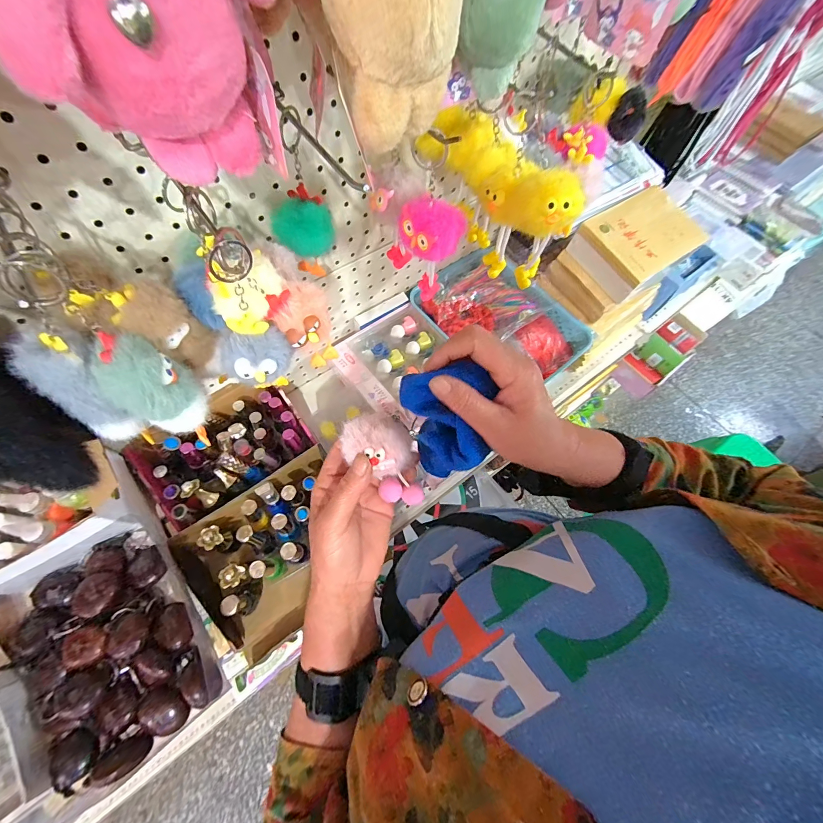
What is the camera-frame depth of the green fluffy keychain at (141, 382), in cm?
29.0
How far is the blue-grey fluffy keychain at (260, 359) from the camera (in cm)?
29.8
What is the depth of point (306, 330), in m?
0.30
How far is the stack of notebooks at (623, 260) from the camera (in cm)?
59.9
